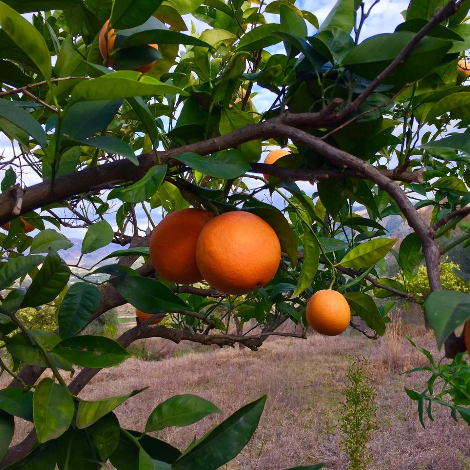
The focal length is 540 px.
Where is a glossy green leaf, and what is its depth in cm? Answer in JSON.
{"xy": [121, 87], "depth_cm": 40.1}
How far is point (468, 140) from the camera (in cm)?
48.2
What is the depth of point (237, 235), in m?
0.514
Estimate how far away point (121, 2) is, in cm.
50.6
